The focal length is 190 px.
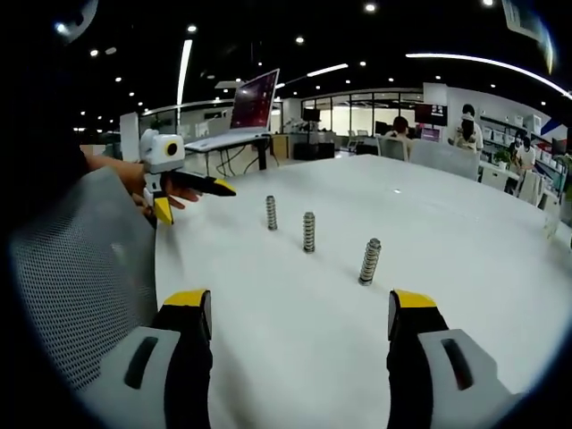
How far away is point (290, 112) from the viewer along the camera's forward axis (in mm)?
5284

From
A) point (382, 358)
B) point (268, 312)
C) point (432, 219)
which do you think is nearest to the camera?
point (382, 358)

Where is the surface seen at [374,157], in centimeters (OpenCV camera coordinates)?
(49.5, -33.5, 106.5)

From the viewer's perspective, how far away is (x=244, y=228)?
1.089 feet

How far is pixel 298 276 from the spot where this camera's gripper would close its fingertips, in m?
0.094

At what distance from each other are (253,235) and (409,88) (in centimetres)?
563.3

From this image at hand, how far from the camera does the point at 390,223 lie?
1.060ft

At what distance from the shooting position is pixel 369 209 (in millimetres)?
385

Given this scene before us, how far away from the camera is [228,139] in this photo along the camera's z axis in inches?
23.19

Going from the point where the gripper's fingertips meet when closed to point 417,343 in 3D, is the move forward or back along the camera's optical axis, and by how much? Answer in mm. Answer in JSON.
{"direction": "back", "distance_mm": 84}

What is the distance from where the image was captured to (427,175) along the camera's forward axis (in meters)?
0.693

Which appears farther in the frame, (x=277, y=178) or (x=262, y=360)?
(x=277, y=178)

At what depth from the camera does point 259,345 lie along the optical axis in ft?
0.441

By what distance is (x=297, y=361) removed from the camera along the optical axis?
12.0 centimetres

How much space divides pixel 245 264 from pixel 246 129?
0.605m

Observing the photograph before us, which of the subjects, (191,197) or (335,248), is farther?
(191,197)

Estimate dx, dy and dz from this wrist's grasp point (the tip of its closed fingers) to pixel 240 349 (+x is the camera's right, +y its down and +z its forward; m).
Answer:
(-0.050, 0.057, 0.004)

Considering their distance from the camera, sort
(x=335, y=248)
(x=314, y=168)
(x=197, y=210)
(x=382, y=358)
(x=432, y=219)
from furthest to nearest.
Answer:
(x=314, y=168) → (x=197, y=210) → (x=432, y=219) → (x=335, y=248) → (x=382, y=358)

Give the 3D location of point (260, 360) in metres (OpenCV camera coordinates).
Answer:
(-0.027, 0.123, 0.120)

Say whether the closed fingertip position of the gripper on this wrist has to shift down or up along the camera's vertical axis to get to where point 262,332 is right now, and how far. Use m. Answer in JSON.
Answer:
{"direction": "down", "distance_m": 0.048}

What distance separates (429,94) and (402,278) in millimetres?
5109

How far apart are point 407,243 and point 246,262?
245mm

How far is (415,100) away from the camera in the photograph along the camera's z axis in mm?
3570

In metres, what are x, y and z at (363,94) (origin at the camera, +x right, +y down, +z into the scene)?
(2.071, -3.504, 4.600)

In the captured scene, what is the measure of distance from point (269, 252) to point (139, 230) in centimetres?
28.0

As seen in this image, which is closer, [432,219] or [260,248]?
[260,248]

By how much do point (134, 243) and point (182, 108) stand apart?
6079 mm
